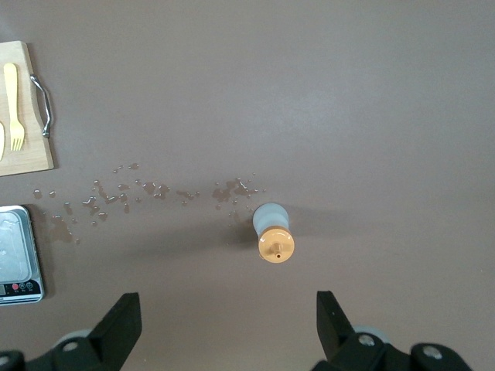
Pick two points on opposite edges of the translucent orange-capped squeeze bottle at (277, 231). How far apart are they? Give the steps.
Real span ~ 4.6 cm
Endpoints: (258, 236), (288, 229)
Span in pixels = sqrt((288 - 258)**2 + (236 - 229)**2) = 31 px
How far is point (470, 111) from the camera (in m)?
0.564
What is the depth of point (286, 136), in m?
0.577
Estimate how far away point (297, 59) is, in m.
0.557
